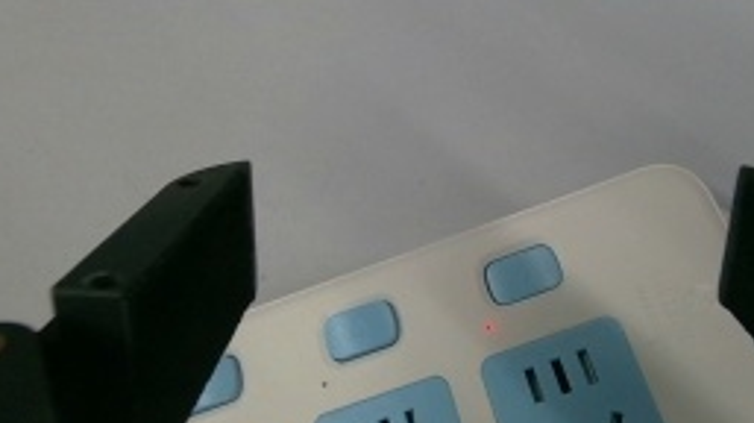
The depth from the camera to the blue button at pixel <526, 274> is 15 cm.
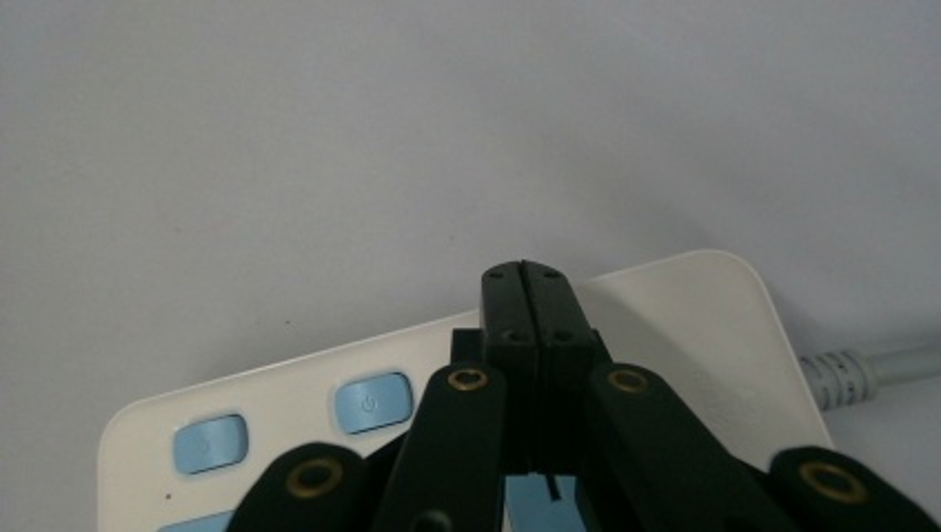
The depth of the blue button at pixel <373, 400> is 11 cm.
